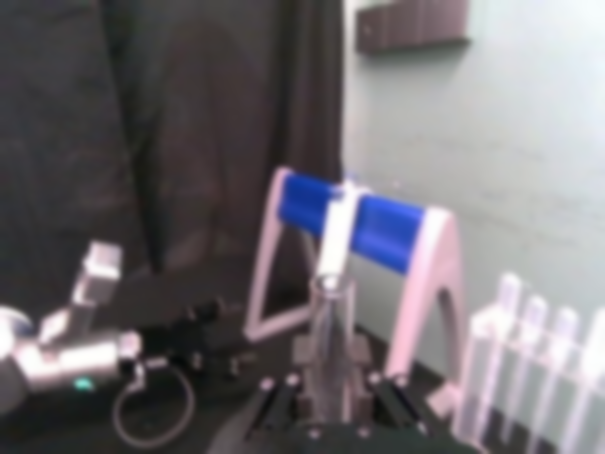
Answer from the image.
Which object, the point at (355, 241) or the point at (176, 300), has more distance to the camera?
the point at (176, 300)
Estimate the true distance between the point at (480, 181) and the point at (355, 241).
approximately 40.7cm
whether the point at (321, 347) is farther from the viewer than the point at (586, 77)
no
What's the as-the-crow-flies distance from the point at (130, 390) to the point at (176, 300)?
approximately 34.4cm
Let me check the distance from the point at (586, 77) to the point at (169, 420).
approximately 75.1cm
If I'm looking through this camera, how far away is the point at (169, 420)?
approximately 45.9cm
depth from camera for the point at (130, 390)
approximately 38.9cm
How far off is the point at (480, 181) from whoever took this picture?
approximately 70.7cm
